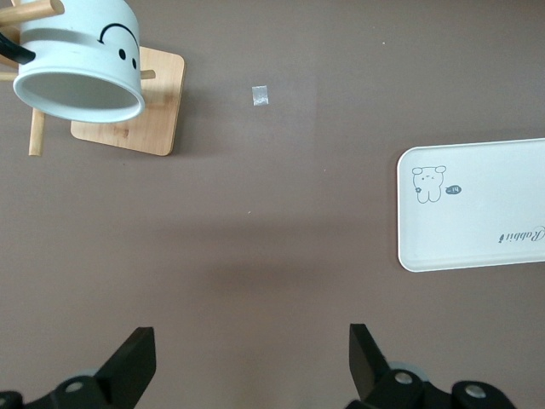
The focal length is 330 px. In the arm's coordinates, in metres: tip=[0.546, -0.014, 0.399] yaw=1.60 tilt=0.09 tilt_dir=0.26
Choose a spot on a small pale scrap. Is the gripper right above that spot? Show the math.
Small pale scrap: pixel (260, 93)
Spot straight below the gripper: (263, 203)
Offset right in the image ≈ -0.001 m
Offset up in the image ≈ 0.180 m
Image right, in the arm's axes = (cos(yaw), sin(yaw)) = (cos(1.60), sin(1.60)) = (-0.029, 1.000)
Image up, in the arm's axes = (-sin(yaw), cos(yaw)) = (-1.000, -0.029)
Move = offset right * image right + offset up * image up = -0.001 * (-0.029, 1.000) + 0.180 * (-1.000, -0.029) = (-0.180, -0.006) m
Goal = tip + move = (0.546, -0.014) + (-0.180, -0.006) = (0.366, -0.020) m
Length of the move = sqrt((-0.180)^2 + (-0.006)^2) = 0.180 m
Lined up (within 0.02 m)? 0.180 >= 0.02, so no
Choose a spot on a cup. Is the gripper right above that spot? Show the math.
Cup: pixel (78, 55)
Spot straight below the gripper: (263, 203)
Offset right in the image ≈ -0.128 m
Offset up in the image ≈ 0.162 m
Image right, in the arm's axes = (cos(yaw), sin(yaw)) = (cos(1.60), sin(1.60)) = (-0.029, 1.000)
Image up, in the arm's axes = (-sin(yaw), cos(yaw)) = (-1.000, -0.029)
Move = offset right * image right + offset up * image up = -0.128 * (-0.029, 1.000) + 0.162 * (-1.000, -0.029) = (-0.158, -0.133) m
Goal = tip + move = (0.546, -0.014) + (-0.158, -0.133) = (0.388, -0.147) m
Length of the move = sqrt((-0.158)^2 + (-0.133)^2) = 0.207 m
Lined up (within 0.02 m)? 0.207 >= 0.02, so no
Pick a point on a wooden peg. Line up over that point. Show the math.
Wooden peg: pixel (38, 117)
Spot straight below the gripper: (263, 203)
Offset right in the image ≈ -0.200 m
Offset up in the image ≈ 0.124 m
Image right, in the arm's axes = (cos(yaw), sin(yaw)) = (cos(1.60), sin(1.60)) = (-0.029, 1.000)
Image up, in the arm's axes = (-sin(yaw), cos(yaw)) = (-1.000, -0.029)
Move = offset right * image right + offset up * image up = -0.200 * (-0.029, 1.000) + 0.124 * (-1.000, -0.029) = (-0.118, -0.204) m
Goal = tip + move = (0.546, -0.014) + (-0.118, -0.204) = (0.428, -0.218) m
Length of the move = sqrt((-0.118)^2 + (-0.204)^2) = 0.236 m
Lined up already (within 0.02 m)? 0.236 >= 0.02, so no
